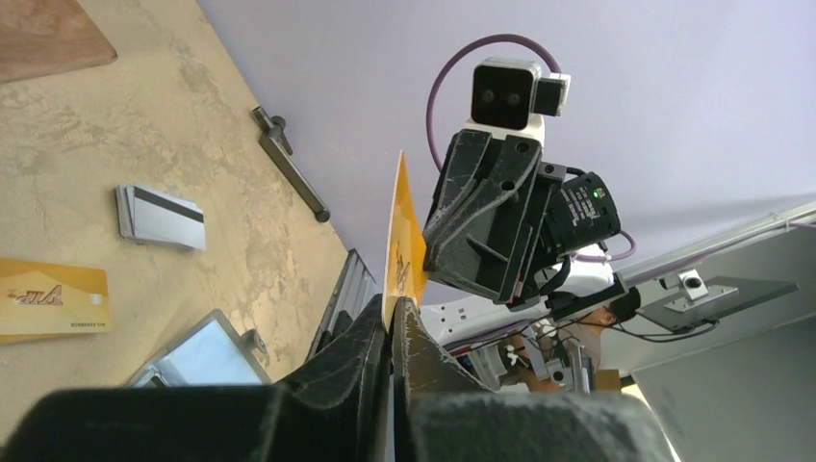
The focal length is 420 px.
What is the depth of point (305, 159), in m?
0.826
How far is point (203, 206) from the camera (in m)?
0.514
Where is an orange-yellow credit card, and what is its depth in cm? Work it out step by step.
Location: (52, 294)
Endpoints: (55, 265), (55, 334)
Size in pixels = 334 - 265 = 69 px
Physical size ≈ 5.2 cm
Distance = focal length * physical size / size in pixels = 420 * 5.2 / 69 = 31.7 cm
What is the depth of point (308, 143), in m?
0.813
